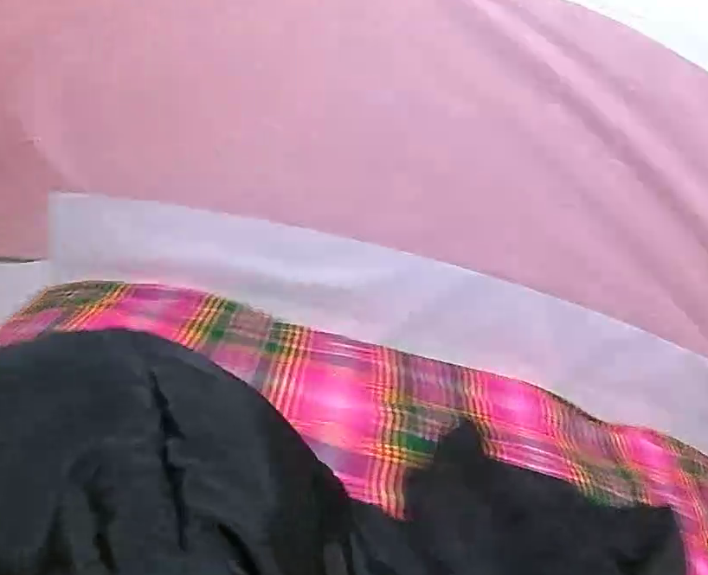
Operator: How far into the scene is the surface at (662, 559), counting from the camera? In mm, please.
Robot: Close to 390 mm.
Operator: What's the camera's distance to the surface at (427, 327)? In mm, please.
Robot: About 806 mm.
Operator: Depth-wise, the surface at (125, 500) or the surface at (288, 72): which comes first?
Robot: It's the surface at (125, 500).
